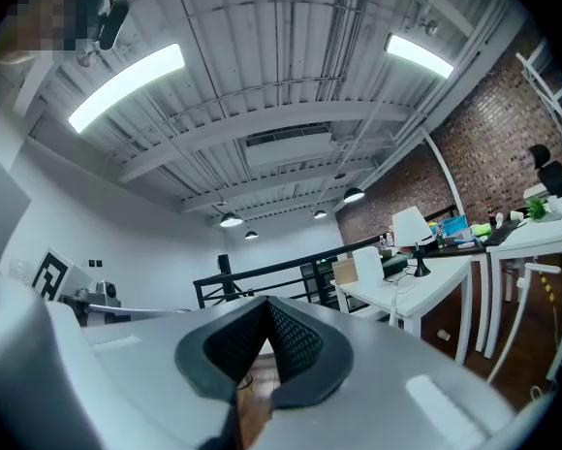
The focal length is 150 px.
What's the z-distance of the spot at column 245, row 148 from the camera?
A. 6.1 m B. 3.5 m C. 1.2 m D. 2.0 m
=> D.
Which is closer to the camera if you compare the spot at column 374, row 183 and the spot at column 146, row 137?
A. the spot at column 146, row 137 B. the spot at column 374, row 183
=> A.
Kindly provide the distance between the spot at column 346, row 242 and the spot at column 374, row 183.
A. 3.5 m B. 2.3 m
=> A.
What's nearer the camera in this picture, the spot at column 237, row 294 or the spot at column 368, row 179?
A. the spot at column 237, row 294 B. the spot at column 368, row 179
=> A.
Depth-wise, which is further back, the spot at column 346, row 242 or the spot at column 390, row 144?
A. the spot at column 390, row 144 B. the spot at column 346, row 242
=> B.
